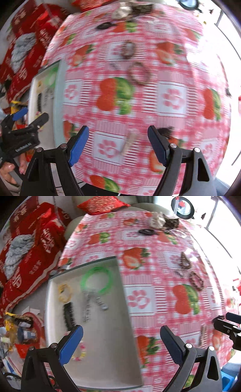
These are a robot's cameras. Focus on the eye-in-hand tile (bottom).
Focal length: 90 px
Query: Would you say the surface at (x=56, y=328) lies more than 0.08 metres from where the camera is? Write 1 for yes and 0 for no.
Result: 1
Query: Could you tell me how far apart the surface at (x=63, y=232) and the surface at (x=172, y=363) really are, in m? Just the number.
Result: 1.068
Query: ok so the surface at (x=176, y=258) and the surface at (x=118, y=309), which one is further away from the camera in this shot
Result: surface at (x=176, y=258)
